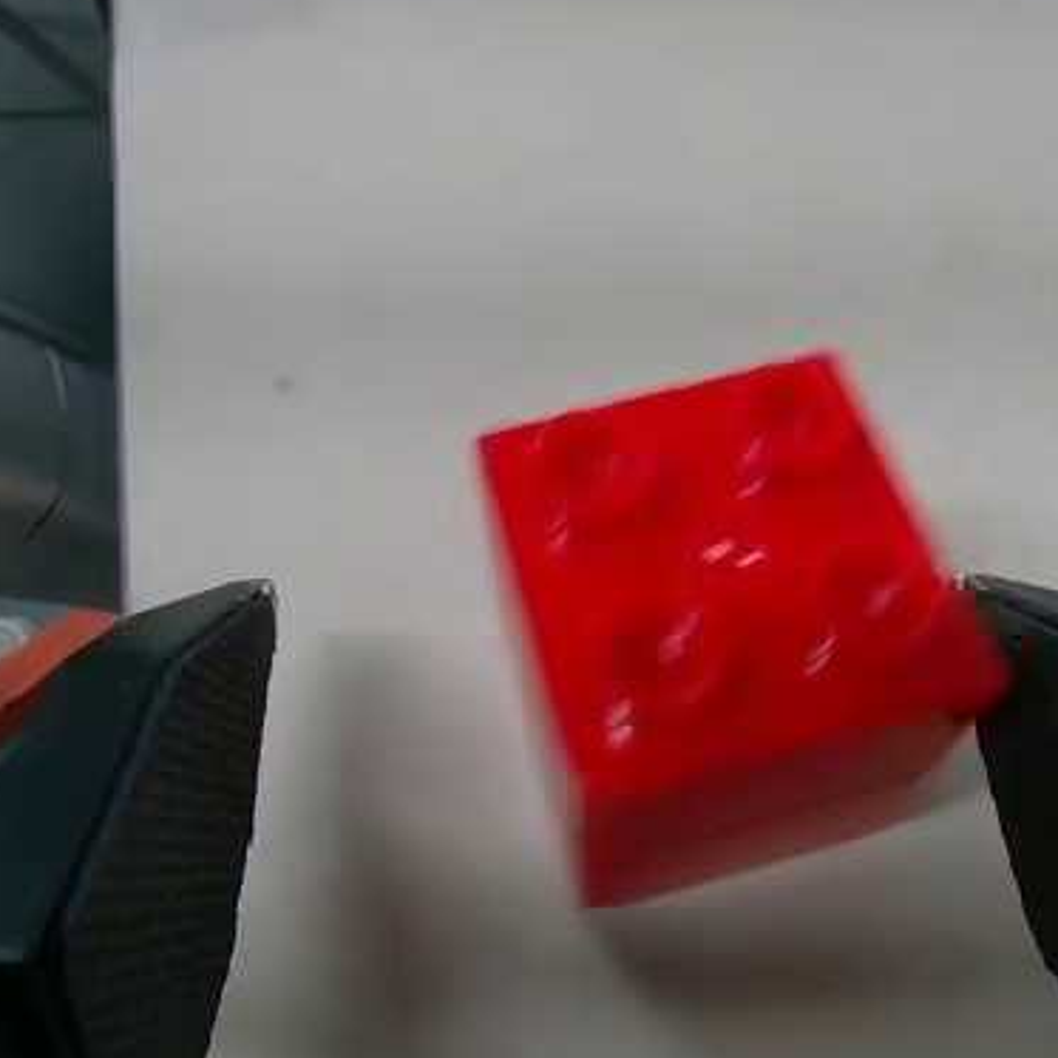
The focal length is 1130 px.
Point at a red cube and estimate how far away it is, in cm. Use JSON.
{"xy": [764, 656], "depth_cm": 8.0}
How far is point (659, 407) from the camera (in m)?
0.093
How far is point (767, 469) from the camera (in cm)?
8.9
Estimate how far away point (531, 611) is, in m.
0.085
